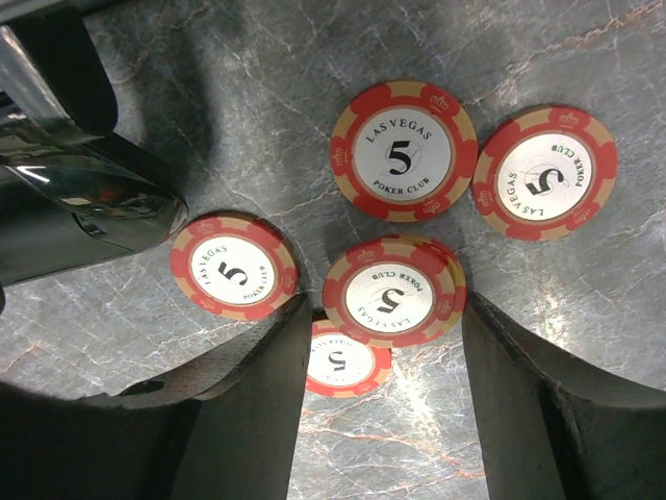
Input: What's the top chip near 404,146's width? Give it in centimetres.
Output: 3.9 centimetres
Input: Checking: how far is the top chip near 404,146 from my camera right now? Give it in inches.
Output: 4.7 inches
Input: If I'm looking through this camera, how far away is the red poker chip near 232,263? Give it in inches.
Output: 5.5 inches
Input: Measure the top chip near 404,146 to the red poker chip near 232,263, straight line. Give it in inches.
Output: 2.6 inches
